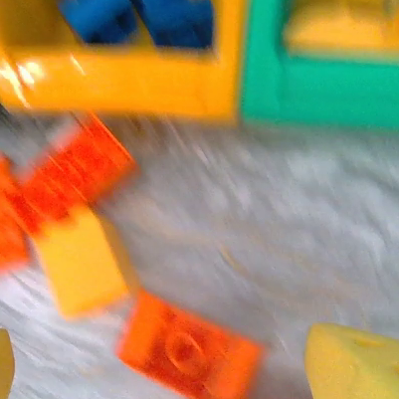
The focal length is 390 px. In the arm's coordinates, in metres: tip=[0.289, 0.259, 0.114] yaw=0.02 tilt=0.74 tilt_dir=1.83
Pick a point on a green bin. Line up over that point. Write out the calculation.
Green bin: pixel (352, 99)
Where the gripper would land: (198, 328)
Error right in the image ≈ 0.070 m
Error up in the image ≈ 0.090 m
Image right, in the arm's axes = (cos(yaw), sin(yaw)) = (cos(0.02), sin(0.02)) = (1.000, 0.020)
Image up, in the arm's axes = (-sin(yaw), cos(yaw)) = (-0.020, 1.000)
Move = error right * image right + error up * image up = 0.070 * (1.000, 0.020) + 0.090 * (-0.020, 1.000) = (0.068, 0.091) m
Target = tip + move = (0.289, 0.259) + (0.068, 0.091) = (0.357, 0.350) m
Distance to move = sqrt(0.068^2 + 0.091^2) = 0.114 m
Lined up to begin with (within 0.02 m)? 0.114 >= 0.02, so no
